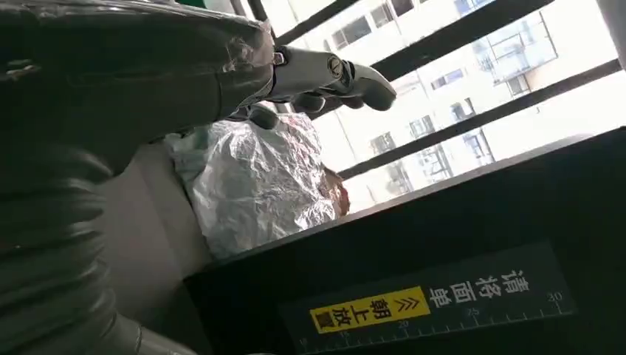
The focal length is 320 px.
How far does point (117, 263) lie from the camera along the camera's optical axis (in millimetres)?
259

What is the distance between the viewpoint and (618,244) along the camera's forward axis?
18.2cm

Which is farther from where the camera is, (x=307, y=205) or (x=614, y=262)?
(x=307, y=205)

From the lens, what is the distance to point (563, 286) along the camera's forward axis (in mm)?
194

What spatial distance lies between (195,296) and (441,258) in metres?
0.228

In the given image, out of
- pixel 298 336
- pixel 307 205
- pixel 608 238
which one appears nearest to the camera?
pixel 608 238

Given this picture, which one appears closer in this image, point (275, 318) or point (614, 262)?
point (614, 262)

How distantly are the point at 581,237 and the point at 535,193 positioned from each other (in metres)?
0.035

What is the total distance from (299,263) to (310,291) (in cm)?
2.5

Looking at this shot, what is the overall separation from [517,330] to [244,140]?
1.197ft

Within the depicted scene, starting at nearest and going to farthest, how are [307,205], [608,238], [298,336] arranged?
[608,238]
[298,336]
[307,205]

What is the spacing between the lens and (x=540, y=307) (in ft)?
0.657

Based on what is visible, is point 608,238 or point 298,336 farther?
point 298,336

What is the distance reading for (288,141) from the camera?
0.511m

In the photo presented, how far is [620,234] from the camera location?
0.181 meters

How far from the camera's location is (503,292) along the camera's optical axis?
8.17 inches

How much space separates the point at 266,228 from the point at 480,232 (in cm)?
24.8

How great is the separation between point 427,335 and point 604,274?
0.372ft

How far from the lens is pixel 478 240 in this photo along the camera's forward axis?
209 millimetres

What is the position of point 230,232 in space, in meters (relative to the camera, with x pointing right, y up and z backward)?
(-0.093, -0.060, -0.370)

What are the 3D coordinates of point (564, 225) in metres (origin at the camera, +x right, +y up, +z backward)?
(0.152, -0.027, -0.190)

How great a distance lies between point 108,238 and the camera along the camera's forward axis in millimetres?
261

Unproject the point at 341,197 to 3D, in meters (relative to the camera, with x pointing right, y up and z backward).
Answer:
(0.052, -0.030, -0.569)
